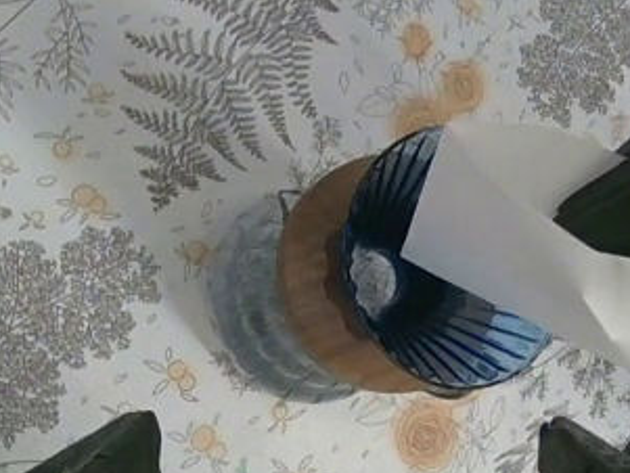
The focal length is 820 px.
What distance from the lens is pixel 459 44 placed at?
49.9cm

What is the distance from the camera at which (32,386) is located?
1.250ft

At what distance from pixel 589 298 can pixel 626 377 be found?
32.1 cm

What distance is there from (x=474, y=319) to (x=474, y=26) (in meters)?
0.238

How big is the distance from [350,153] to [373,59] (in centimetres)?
5.8

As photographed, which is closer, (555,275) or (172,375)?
(555,275)

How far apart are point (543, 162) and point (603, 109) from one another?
34.7 centimetres

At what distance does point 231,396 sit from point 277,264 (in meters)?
0.116

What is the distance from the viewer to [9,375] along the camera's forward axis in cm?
37.9

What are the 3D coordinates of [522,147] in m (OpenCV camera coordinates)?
(0.054, -0.023, 0.215)

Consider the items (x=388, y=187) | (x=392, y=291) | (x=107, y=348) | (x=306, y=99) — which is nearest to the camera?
(x=388, y=187)

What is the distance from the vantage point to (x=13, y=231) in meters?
0.390

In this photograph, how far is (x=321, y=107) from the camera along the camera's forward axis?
18.05 inches

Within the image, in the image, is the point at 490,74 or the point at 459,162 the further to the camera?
the point at 490,74

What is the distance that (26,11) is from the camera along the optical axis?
40.8cm

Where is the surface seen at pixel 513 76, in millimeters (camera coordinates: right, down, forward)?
(123, -98, 511)

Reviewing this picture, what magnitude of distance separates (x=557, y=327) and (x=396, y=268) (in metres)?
0.134

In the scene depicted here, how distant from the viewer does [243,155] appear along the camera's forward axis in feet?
1.436

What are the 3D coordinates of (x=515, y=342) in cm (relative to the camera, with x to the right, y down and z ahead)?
(7.7, 4.1, 30.7)

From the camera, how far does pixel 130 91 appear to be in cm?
42.1

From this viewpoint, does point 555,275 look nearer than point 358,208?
Yes

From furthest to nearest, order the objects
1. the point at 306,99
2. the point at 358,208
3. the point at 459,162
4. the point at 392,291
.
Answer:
1. the point at 306,99
2. the point at 392,291
3. the point at 358,208
4. the point at 459,162

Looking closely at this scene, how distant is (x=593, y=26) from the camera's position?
0.541 metres
